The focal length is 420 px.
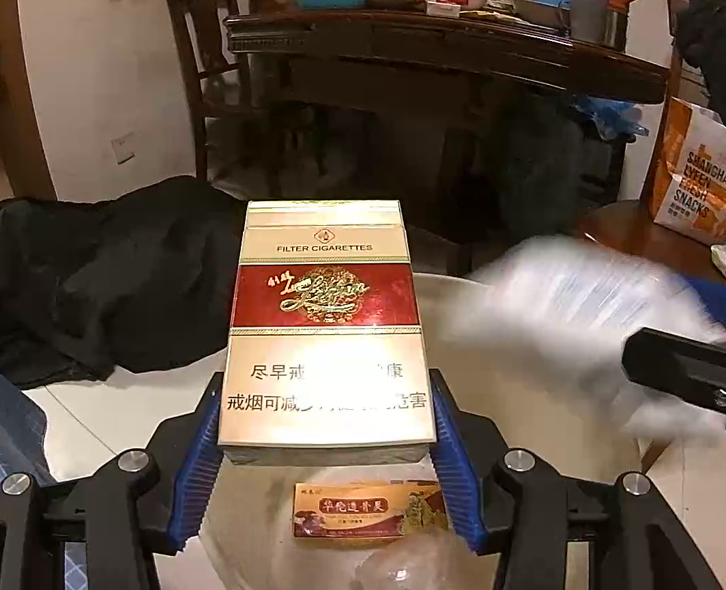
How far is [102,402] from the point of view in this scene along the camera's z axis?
82.7 centimetres

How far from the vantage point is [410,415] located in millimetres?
103

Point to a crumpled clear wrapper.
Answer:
(415, 589)

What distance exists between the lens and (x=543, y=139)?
118.9 cm

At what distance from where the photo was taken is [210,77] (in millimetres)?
1459

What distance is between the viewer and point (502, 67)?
0.512 meters

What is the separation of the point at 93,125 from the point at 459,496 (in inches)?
58.34

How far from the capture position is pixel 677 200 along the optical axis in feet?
2.187

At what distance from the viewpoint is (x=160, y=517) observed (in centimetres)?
6.3

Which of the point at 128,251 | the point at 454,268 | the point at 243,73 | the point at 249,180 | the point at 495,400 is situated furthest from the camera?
the point at 249,180

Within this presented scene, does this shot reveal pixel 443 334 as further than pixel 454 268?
No

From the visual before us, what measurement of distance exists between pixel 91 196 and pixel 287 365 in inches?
57.14

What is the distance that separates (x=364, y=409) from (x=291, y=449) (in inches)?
0.81

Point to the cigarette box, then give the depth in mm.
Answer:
(327,323), 116 mm

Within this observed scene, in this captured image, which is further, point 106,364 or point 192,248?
point 192,248

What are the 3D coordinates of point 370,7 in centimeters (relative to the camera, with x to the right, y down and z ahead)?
(2.8, -60.0, 73.0)

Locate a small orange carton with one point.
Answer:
[368, 511]

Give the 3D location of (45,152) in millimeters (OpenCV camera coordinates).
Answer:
(-966, -426, 955)

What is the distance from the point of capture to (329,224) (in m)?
0.138

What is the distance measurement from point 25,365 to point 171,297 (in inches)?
19.41
